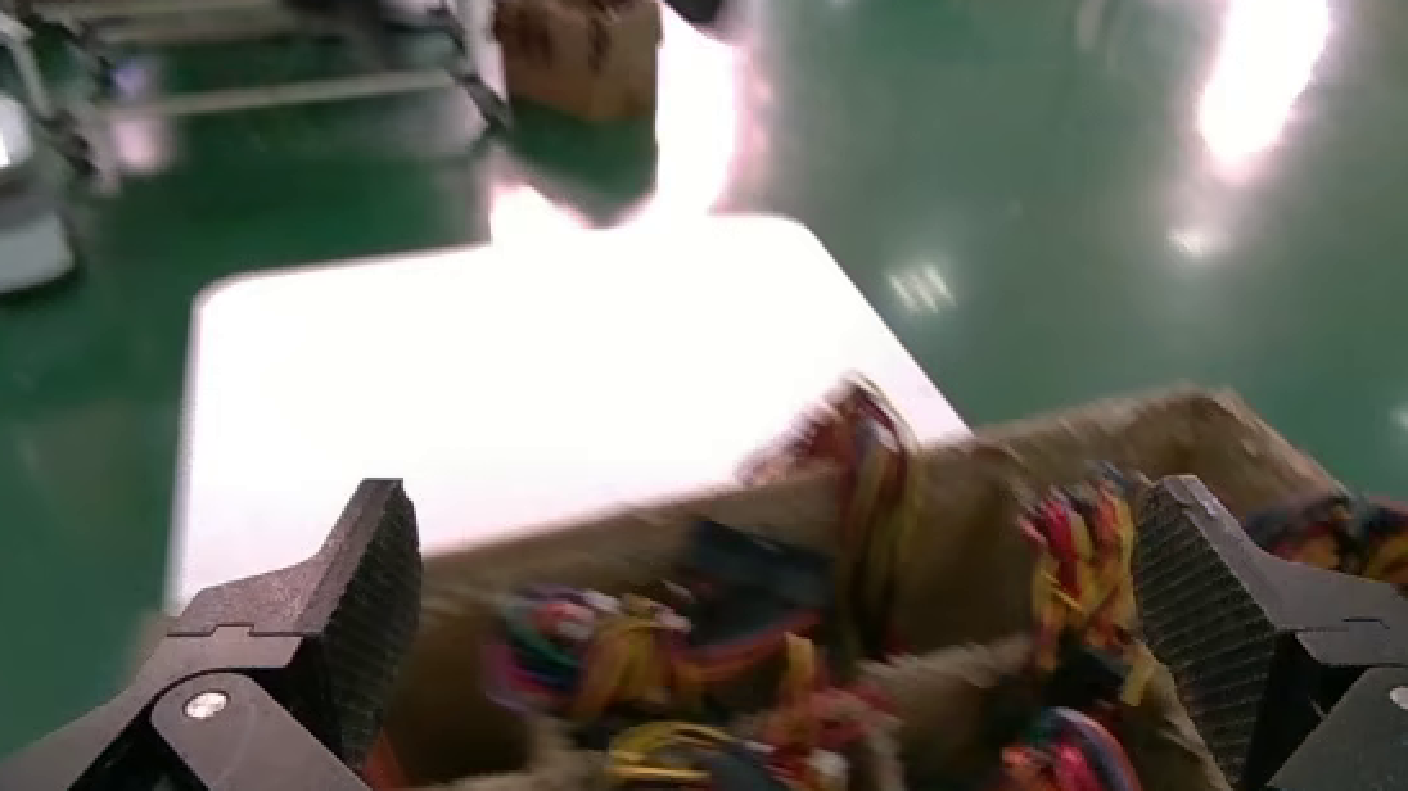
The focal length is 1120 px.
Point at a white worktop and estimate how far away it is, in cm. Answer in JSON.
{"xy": [502, 386], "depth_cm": 84.9}
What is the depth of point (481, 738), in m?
0.377
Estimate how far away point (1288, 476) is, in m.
0.398
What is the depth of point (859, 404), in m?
0.410
